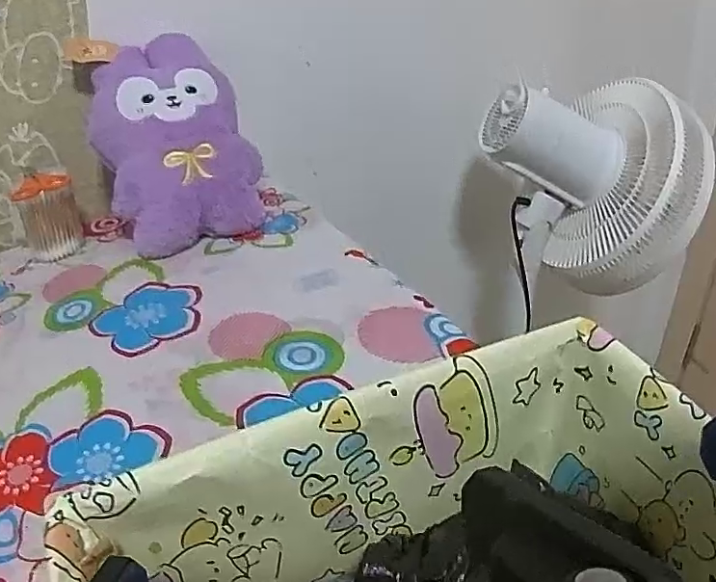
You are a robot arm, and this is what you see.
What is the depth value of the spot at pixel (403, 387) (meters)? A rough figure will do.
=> 0.18 meters
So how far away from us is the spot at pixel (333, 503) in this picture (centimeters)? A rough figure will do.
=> 18 centimeters
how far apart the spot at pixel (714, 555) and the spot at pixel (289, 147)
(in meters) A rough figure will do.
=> 0.60 meters
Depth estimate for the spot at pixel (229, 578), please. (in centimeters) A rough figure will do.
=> 17 centimeters
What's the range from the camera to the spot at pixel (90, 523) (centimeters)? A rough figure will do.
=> 14 centimeters
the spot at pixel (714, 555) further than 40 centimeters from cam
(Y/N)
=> N
